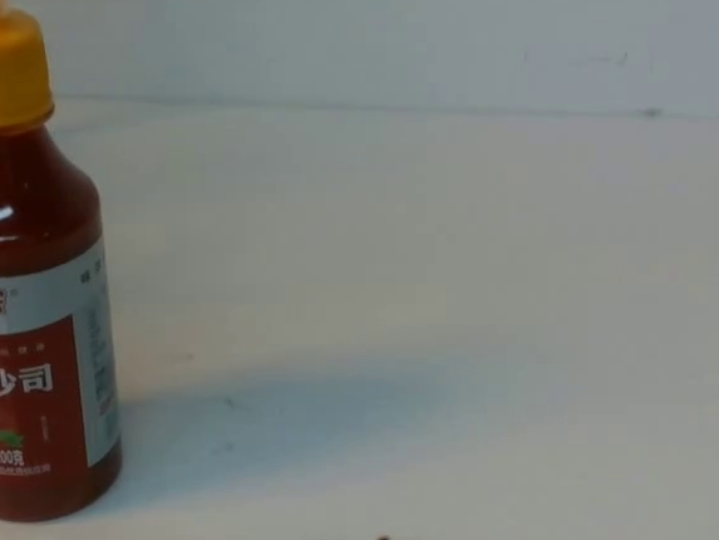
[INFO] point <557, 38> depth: 59.1 cm
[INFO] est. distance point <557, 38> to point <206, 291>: 24.8 cm
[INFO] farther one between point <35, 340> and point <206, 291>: point <206, 291>
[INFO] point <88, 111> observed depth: 59.3 cm
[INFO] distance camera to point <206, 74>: 60.2 cm
